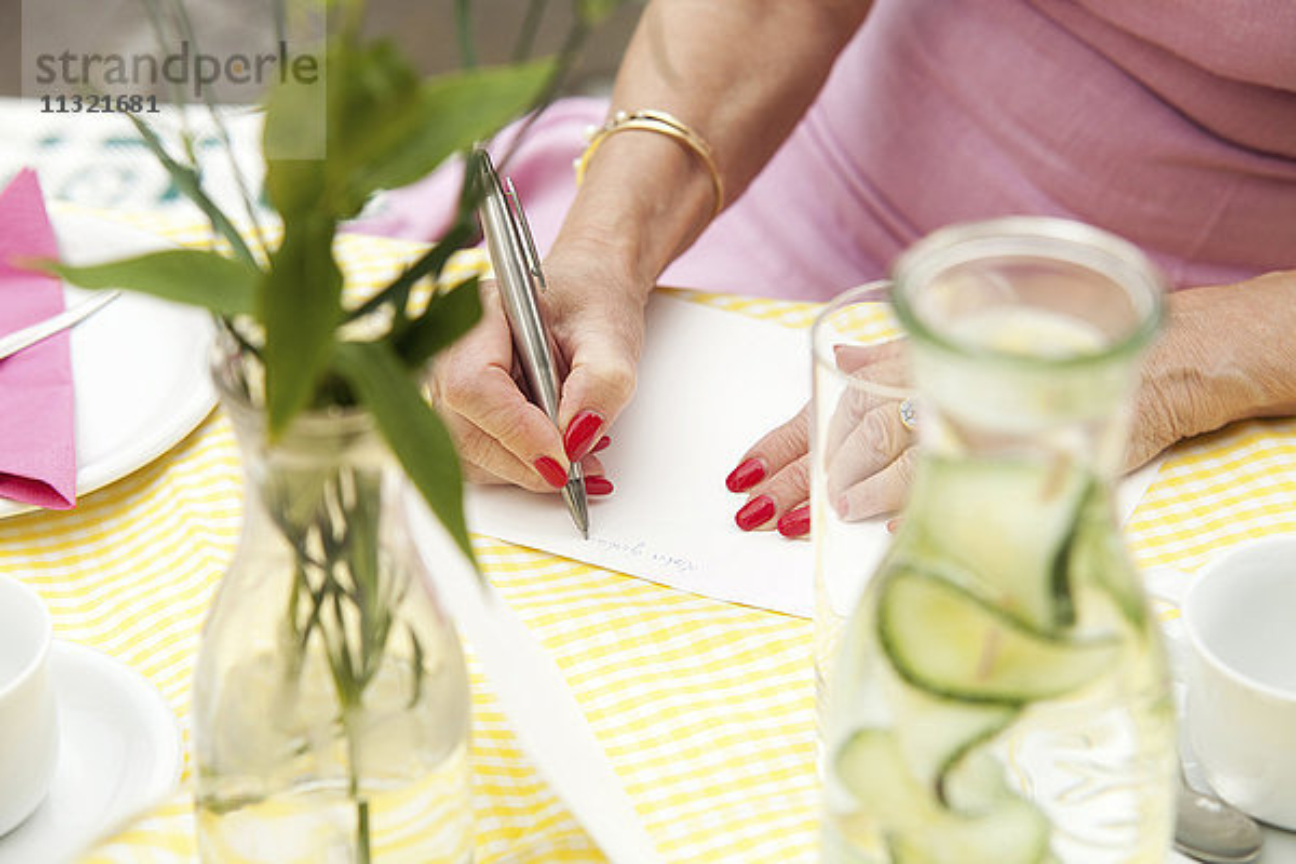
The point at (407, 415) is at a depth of 599 millimeters.
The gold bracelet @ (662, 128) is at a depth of 1116 millimeters.
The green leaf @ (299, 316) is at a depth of 580 millimeters.
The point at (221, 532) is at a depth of 880 millimeters.
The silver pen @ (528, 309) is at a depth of 914 millimeters.
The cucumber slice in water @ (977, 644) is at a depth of 573 millimeters.
